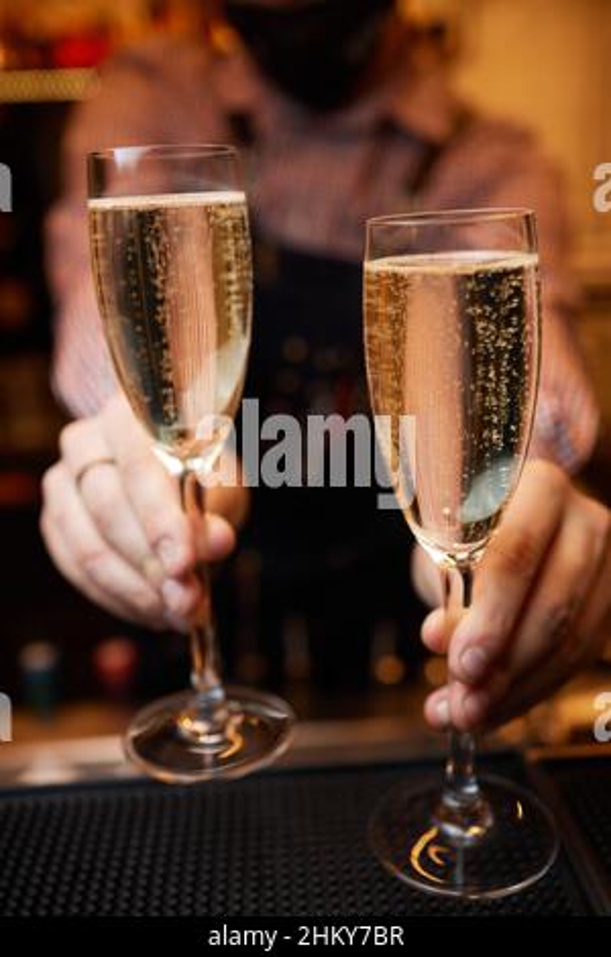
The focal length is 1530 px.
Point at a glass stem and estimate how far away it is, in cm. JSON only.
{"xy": [461, 758], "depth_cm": 50.8}
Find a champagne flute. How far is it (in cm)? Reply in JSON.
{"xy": [457, 491], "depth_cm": 47.8}
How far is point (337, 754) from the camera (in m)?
0.54
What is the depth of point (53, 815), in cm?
51.6
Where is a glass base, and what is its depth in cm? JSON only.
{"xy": [469, 854], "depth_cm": 49.1}
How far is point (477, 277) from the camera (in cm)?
45.7
